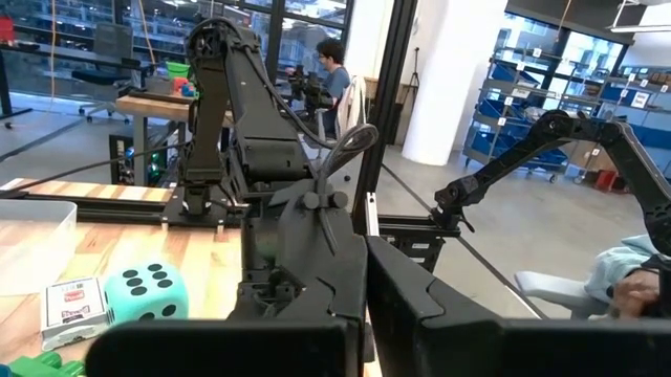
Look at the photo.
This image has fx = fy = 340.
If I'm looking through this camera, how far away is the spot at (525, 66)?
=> 473.3 cm
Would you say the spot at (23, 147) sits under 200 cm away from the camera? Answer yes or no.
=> no
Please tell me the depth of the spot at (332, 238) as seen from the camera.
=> 24.6 cm
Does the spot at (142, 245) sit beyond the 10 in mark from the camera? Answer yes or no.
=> yes
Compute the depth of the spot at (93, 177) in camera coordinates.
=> 261.5 cm
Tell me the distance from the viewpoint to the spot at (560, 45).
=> 472.1 cm
